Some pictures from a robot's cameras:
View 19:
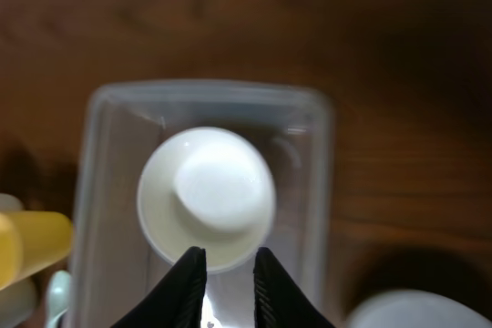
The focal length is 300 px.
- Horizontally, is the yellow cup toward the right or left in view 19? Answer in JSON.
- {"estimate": "left"}
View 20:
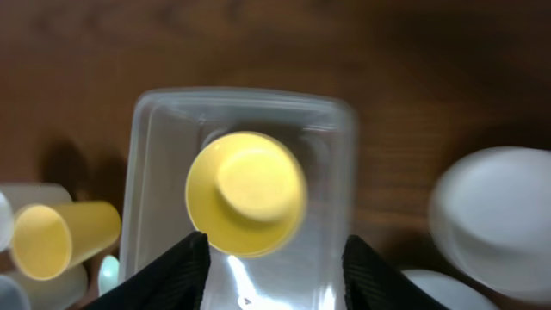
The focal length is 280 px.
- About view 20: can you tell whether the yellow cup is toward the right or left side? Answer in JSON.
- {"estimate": "left"}
